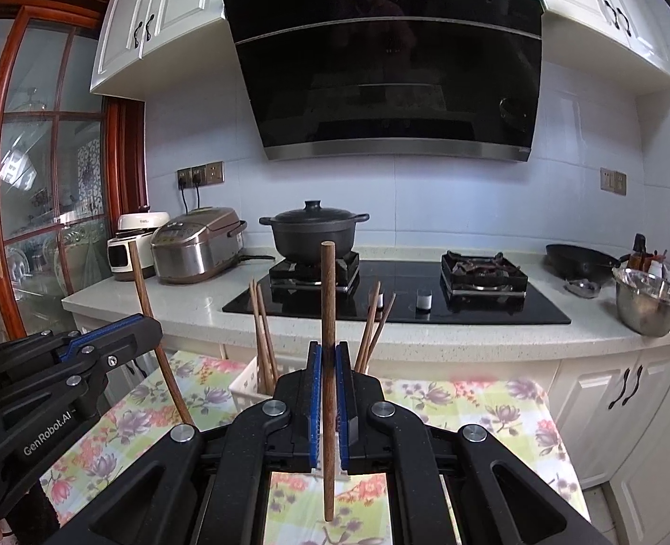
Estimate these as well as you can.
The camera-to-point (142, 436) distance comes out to 0.358 metres.
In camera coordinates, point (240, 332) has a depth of 0.549 metres.
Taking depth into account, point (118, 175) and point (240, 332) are 1.175 metres apart.
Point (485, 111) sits 0.690 metres from the camera.
